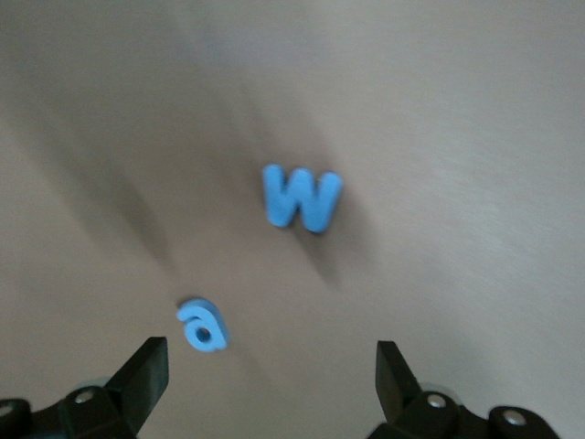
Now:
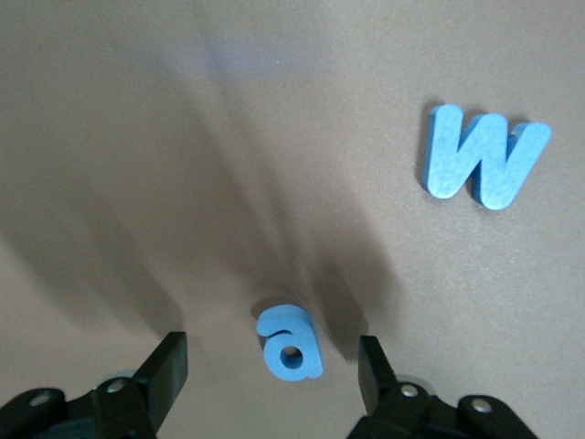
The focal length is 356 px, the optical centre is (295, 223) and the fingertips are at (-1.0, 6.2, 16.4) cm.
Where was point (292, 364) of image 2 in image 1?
[204, 339]
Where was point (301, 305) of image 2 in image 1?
[207, 298]
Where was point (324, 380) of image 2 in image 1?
[229, 351]
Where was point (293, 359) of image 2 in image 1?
[205, 336]
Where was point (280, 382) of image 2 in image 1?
[197, 351]
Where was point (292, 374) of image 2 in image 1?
[205, 346]
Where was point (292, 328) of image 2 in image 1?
[200, 315]
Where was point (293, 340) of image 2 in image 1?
[203, 323]
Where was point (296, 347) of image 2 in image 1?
[205, 328]
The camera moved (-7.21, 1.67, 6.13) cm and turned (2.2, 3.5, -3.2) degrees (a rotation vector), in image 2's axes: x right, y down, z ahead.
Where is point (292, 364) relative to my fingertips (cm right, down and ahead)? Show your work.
Same point in image 1: (204, 339)
Lens distortion: small
Without the rotation = (204, 339) rotated by (-2.2, -3.5, 3.2) degrees = (172, 351)
Shift in x = 172 - 292 = -120 px
Pixels from centre = 172 - 295 = -123 px
Depth = (focal length * move right - pixels from centre * move ahead) / shift = (356 * (-7.21) - (-123) * 6.13) / (-120) = (-2566.76 - (-753.99)) / (-120) = -1812.77 / (-120) = 15.1 cm
Right of the camera = (x - centre x) * depth / focal length = (292 - 295) * 15.1 / 356 = -0.1 cm
Down from the camera = (y - centre y) * depth / focal length = (364 - 223) * 15.1 / 356 = 6.0 cm
From the fingertips = (right, down, depth) - fingertips = (-0.1, 6.0, 15.1) - (-1.0, 6.2, 16.4) = (0.9, -0.2, -1.3) cm
Between the fingers? yes
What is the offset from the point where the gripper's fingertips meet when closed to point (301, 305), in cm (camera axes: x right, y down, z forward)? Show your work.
Same point in image 1: (207, 298)
Lens distortion: small
Without the rotation = (207, 298) rotated by (-2.2, -3.5, 3.2) degrees = (178, 308)
Shift in x = 178 - 301 = -123 px
Pixels from centre = 178 - 295 = -117 px
Depth = (focal length * move right - pixels from centre * move ahead) / shift = (356 * (-7.21) - (-117) * 6.13) / (-123) = (-2566.76 - (-717.21)) / (-123) = -1849.55 / (-123) = 15.0 cm
Right of the camera = (x - centre x) * depth / focal length = (301 - 295) * 15.0 / 356 = 0.3 cm
Down from the camera = (y - centre y) * depth / focal length = (305 - 223) * 15.0 / 356 = 3.5 cm
From the fingertips = (right, down, depth) - fingertips = (0.3, 3.5, 15.0) - (-1.0, 6.2, 16.4) = (1.3, -2.7, -1.4) cm
Between the fingers? no
